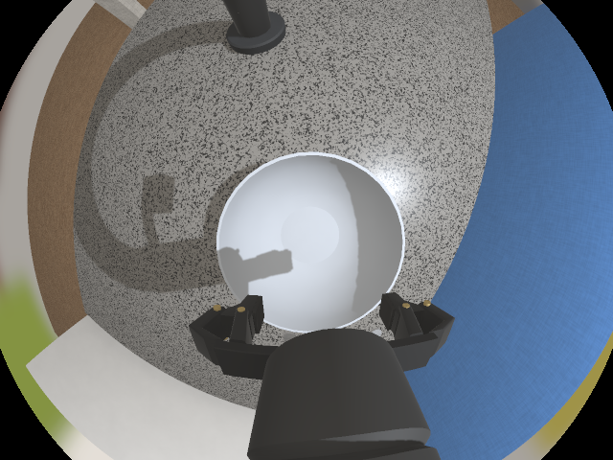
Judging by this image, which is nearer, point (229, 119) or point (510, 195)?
point (229, 119)

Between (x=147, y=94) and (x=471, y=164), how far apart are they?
1.845ft

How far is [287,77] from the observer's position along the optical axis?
0.739ft

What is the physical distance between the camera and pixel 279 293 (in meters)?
0.251

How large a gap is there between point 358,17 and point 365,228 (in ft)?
1.147

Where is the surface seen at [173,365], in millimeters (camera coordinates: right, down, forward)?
(-315, 322, 337)

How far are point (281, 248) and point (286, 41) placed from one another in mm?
309

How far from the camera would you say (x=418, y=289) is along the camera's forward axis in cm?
29.3

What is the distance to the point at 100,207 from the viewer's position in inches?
10.15

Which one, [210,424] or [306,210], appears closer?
[306,210]

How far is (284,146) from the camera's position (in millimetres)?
247

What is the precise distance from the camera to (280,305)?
0.785 feet

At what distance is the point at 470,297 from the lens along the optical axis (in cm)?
42.8

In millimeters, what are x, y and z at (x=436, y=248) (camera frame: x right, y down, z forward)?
(206, 30, 278)

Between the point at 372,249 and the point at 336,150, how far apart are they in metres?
0.133

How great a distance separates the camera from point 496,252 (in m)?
0.386

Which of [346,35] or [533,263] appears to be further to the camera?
[533,263]

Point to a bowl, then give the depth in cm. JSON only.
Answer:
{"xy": [311, 241], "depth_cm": 26.9}
